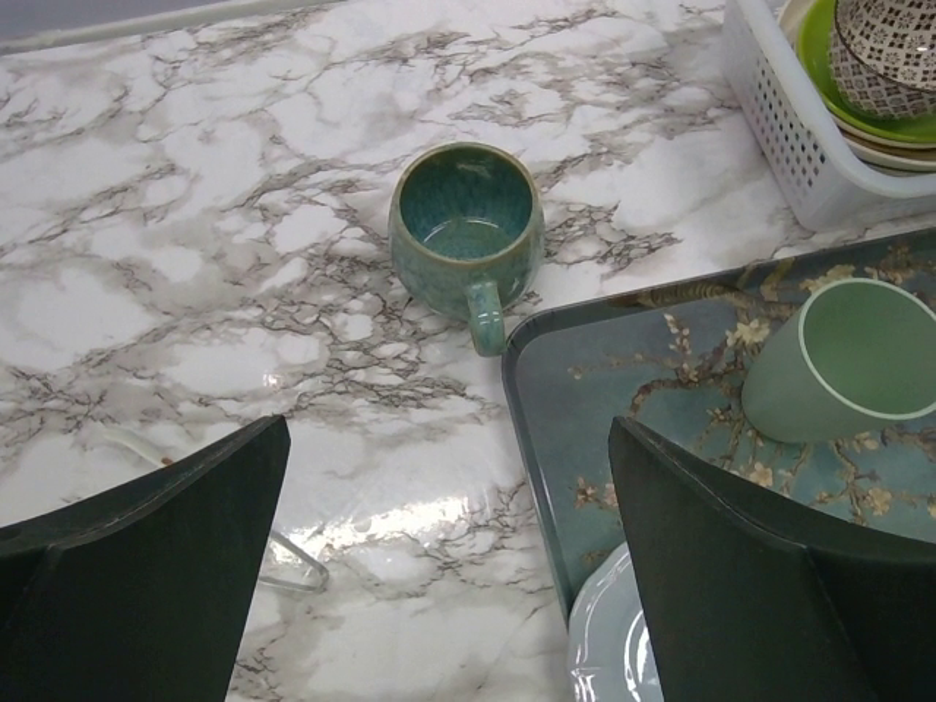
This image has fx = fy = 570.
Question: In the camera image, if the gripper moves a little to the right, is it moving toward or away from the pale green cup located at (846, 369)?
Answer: toward

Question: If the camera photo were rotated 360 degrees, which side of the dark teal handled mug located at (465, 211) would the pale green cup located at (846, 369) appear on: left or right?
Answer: right

